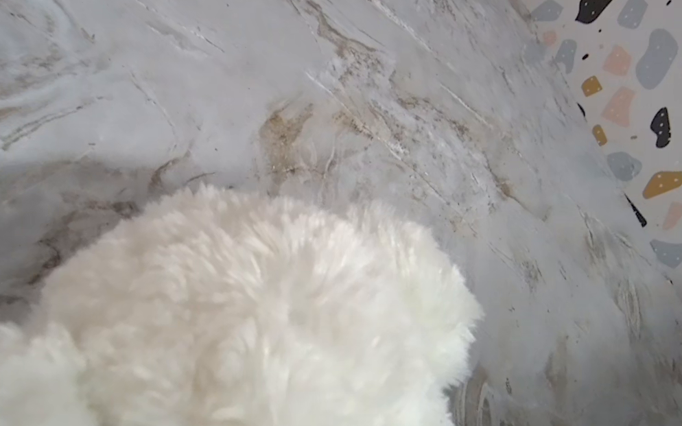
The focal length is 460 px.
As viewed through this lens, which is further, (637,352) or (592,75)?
(592,75)

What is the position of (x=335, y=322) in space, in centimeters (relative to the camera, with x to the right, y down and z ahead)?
(-0.2, 2.2, 9.7)

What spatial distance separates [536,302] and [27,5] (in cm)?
37.8

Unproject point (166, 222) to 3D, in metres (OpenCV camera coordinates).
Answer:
(-0.039, 0.002, 0.097)

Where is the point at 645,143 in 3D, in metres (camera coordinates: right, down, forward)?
(0.364, -0.073, 0.694)

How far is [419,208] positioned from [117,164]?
8.20 inches

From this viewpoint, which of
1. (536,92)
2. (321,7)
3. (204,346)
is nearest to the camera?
(204,346)

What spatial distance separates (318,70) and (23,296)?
236 mm

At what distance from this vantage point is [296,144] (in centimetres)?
28.0

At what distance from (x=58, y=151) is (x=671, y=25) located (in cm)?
72.1

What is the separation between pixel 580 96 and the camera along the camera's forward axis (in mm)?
733

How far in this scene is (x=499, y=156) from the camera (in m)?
0.453

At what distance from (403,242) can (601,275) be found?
41.5 centimetres

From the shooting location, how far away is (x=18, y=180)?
160 millimetres

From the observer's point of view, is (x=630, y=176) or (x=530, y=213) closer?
(x=530, y=213)

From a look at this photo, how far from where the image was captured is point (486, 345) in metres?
0.322

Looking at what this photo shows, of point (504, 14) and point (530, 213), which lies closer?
point (530, 213)

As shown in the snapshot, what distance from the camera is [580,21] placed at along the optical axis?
729 millimetres

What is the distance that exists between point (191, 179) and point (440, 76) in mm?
290

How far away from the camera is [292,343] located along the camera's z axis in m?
0.087

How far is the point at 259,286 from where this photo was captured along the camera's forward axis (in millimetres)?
90

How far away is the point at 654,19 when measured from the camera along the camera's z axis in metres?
0.687

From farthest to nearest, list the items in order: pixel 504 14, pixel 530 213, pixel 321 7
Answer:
pixel 504 14
pixel 530 213
pixel 321 7
